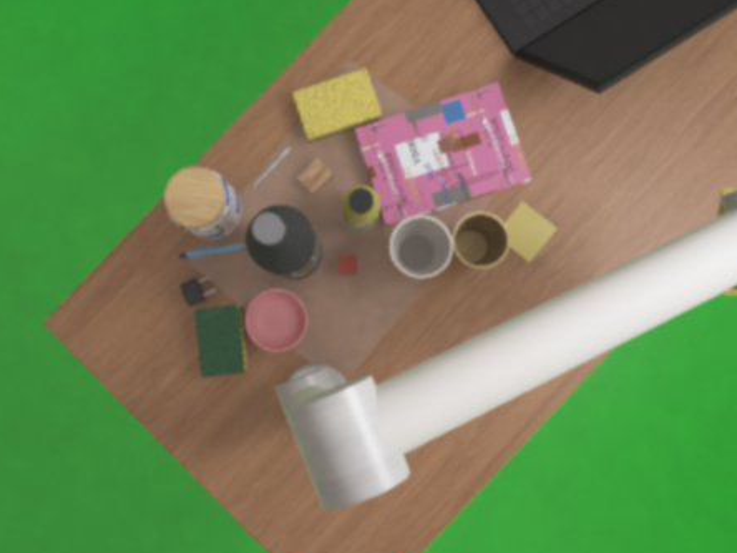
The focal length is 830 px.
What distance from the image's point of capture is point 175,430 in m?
1.086

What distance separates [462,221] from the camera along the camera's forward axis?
1.000 m

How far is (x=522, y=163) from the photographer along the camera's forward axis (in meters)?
1.079

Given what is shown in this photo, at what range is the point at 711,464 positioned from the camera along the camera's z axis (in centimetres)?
182.3

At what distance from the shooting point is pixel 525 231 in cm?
109.6

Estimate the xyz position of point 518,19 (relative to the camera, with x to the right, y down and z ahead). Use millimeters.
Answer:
(198, -341, 1101)

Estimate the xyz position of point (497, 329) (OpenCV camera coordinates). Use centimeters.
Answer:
(8.8, 3.6, 58.6)

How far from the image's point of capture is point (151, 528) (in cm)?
180.8

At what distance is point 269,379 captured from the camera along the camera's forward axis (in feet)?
3.576

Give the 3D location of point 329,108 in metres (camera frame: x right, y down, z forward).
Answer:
(-0.052, -0.221, 1.079)

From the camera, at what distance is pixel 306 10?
1.862 metres

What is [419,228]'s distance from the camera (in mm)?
1053
